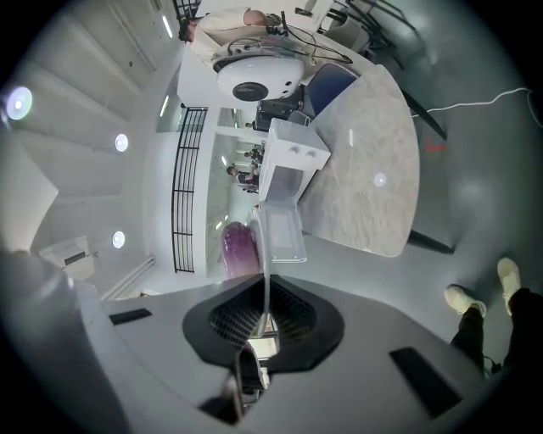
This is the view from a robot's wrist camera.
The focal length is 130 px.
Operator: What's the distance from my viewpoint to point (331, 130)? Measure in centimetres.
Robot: Its depth is about 50.3cm.
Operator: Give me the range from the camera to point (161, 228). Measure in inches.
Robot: 146.3in or so.
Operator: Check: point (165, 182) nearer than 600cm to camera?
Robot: Yes.
